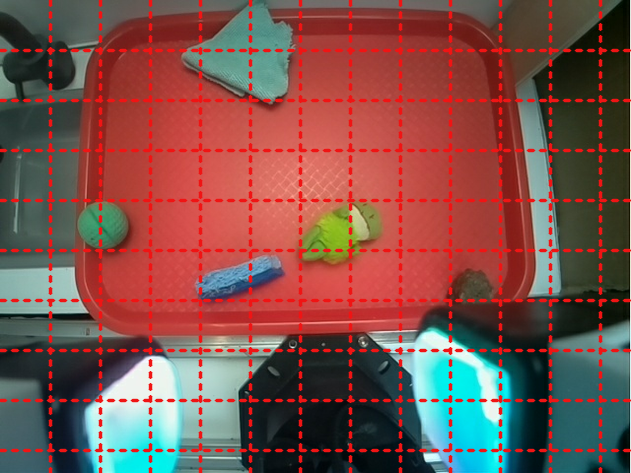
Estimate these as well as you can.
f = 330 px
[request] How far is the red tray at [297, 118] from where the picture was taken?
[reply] 31.3 cm.
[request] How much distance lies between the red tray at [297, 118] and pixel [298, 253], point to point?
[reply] 13.0 cm.
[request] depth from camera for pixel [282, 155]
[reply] 31.0 cm.
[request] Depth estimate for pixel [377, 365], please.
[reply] 28.1 cm.
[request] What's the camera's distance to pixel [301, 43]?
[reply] 31.9 cm.
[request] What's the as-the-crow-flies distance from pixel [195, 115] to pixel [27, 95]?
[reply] 19.4 cm.
